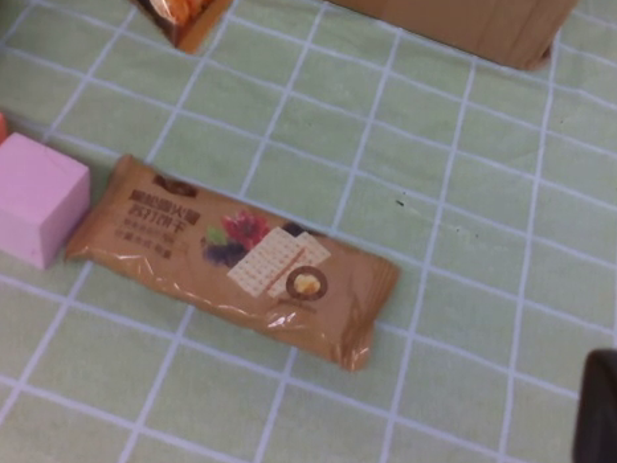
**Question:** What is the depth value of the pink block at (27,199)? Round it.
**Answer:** ~32 cm

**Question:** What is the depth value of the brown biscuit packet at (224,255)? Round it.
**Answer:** ~35 cm

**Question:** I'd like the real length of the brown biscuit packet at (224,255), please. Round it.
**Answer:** ~13 cm

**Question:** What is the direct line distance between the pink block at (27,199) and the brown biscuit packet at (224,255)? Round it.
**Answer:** ~8 cm

